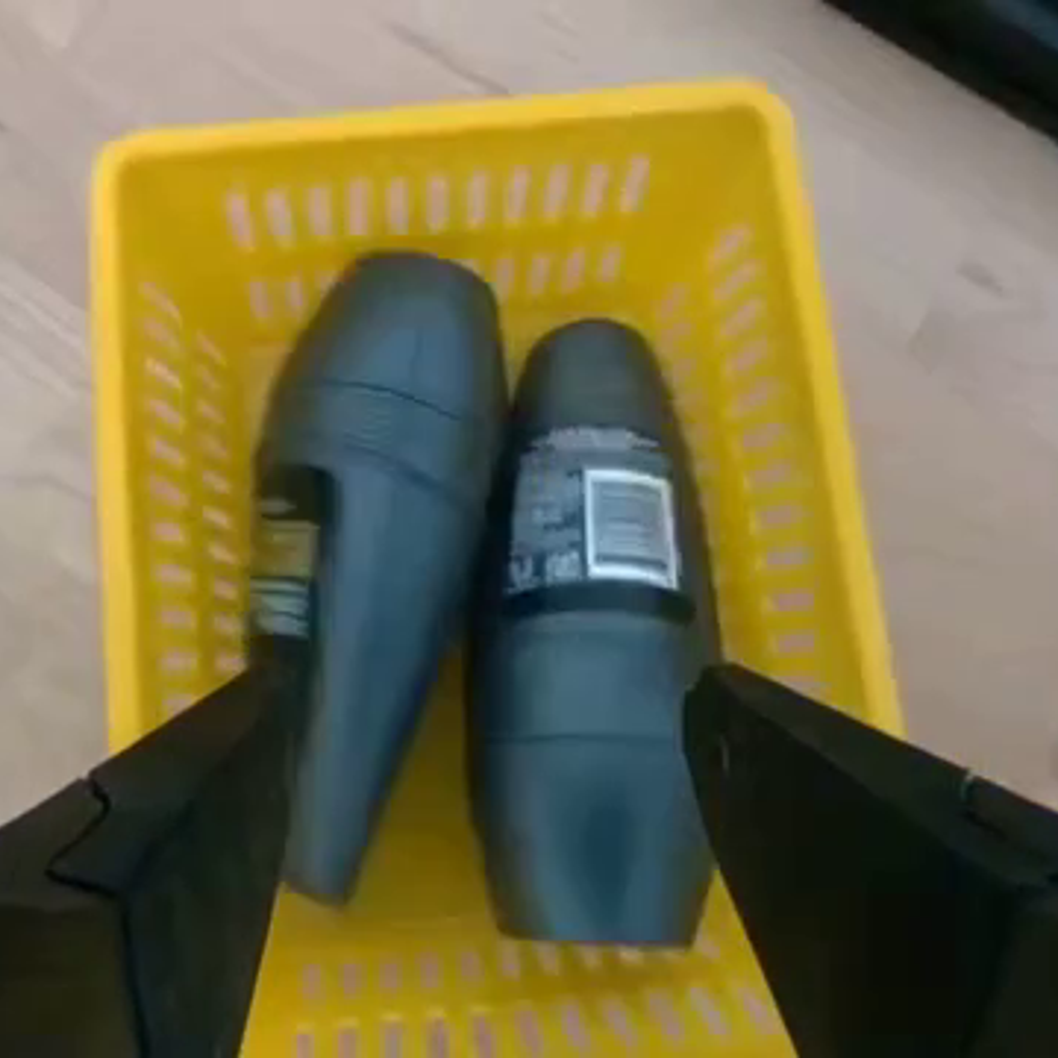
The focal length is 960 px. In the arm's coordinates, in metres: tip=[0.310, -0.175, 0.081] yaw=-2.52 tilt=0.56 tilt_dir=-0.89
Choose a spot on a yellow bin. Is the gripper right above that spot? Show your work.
Yellow bin: pixel (421, 124)
Where the gripper would land: (475, 711)
Offset right in the image: about -0.008 m
Offset up in the image: about 0.092 m
Image right, in the arm's axes = (cos(yaw), sin(yaw)) = (cos(-2.52), sin(-2.52)) = (-0.813, -0.582)
Image up, in the arm's axes = (-sin(yaw), cos(yaw)) = (0.582, -0.813)
Move = offset right * image right + offset up * image up = -0.008 * (-0.813, -0.582) + 0.092 * (0.582, -0.813) = (0.060, -0.070) m
Target = tip + move = (0.310, -0.175) + (0.060, -0.070) = (0.370, -0.245) m
Distance to move = sqrt(0.060^2 + (-0.070)^2) = 0.092 m
Lined up (within 0.02 m)? 0.092 >= 0.02, so no
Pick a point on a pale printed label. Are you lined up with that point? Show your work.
Pale printed label: pixel (630, 524)
Where the gripper would land: (475, 711)
Offset right in the image: about 0.026 m
Offset up in the image: about 0.031 m
Image right, in the arm's axes = (cos(yaw), sin(yaw)) = (cos(-2.52), sin(-2.52)) = (-0.813, -0.582)
Image up, in the arm's axes = (-sin(yaw), cos(yaw)) = (0.582, -0.813)
Move = offset right * image right + offset up * image up = 0.026 * (-0.813, -0.582) + 0.031 * (0.582, -0.813) = (-0.003, -0.040) m
Target = tip + move = (0.310, -0.175) + (-0.003, -0.040) = (0.307, -0.215) m
Distance to move = sqrt((-0.003)^2 + (-0.040)^2) = 0.040 m
Lined up (within 0.02 m)? 0.040 >= 0.02, so no
